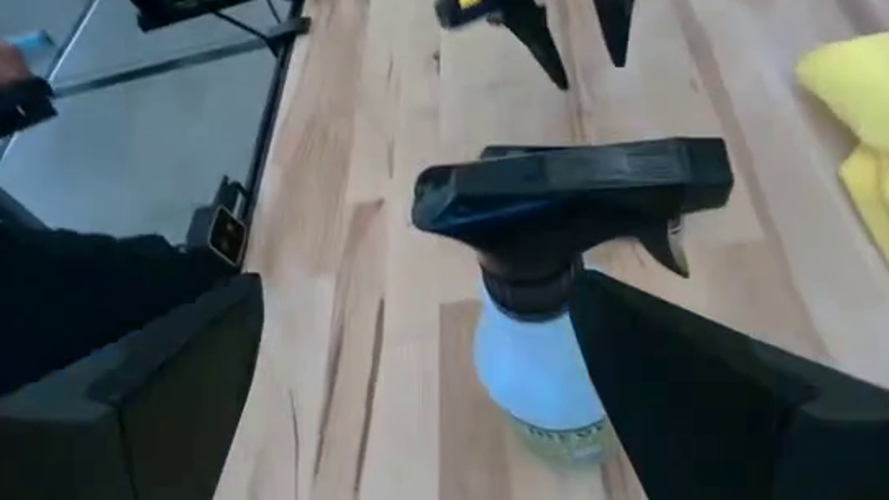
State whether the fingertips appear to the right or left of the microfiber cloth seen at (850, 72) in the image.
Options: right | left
left
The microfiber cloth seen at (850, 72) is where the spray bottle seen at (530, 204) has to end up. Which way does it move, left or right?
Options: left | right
right
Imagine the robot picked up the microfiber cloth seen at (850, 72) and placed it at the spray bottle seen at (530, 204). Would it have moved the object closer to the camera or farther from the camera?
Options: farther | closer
closer
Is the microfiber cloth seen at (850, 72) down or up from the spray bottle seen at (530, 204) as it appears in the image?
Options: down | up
up
